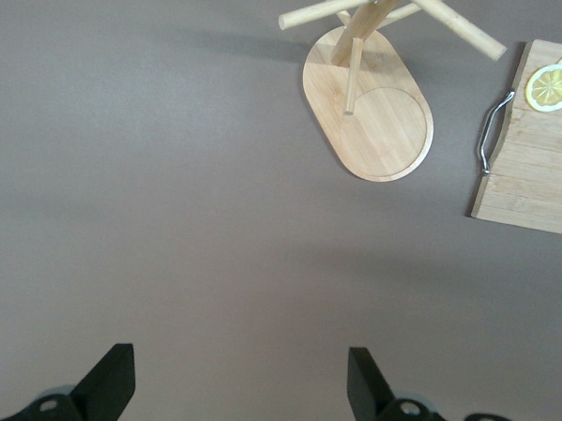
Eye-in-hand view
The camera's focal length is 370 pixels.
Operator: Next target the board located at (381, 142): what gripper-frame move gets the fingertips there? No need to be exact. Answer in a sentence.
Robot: Go 17 cm right, 15 cm up and 36 cm forward.
